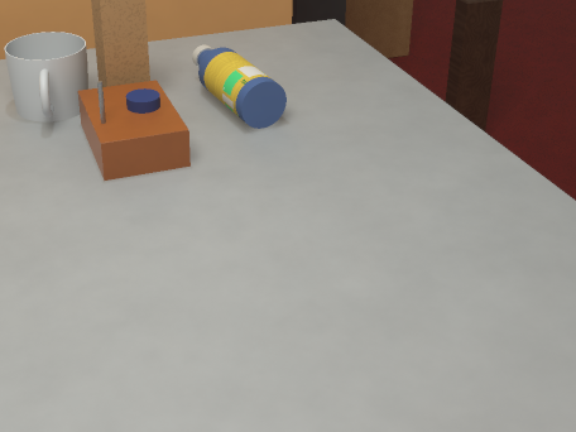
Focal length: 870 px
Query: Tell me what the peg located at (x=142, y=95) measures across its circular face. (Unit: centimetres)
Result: Approx. 3.7 centimeters
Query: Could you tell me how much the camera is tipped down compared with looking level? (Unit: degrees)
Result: Approx. 32°
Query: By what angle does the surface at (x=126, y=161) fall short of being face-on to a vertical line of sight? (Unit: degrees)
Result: Approx. 90°
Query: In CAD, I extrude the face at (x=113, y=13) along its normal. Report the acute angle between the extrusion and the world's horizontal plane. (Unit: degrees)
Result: Approx. 0°
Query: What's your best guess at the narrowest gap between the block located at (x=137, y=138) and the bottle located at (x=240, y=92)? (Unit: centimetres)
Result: Approx. 6.4 centimeters
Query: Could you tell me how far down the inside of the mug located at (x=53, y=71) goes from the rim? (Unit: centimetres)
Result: Approx. 7.5 centimeters
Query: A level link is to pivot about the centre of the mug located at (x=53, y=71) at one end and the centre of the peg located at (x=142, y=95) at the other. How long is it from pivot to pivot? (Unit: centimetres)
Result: Approx. 15.4 centimeters
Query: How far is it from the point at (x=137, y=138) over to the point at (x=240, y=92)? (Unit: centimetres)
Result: Approx. 15.1 centimeters
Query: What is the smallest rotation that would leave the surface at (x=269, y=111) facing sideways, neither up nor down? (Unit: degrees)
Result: Approx. 0°
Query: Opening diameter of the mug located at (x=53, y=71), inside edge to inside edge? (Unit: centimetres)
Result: Approx. 9.0 centimeters
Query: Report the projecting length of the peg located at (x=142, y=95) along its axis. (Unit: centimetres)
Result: Approx. 1.3 centimeters
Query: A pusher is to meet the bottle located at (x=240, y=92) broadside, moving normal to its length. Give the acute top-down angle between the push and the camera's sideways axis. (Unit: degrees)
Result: Approx. 30°
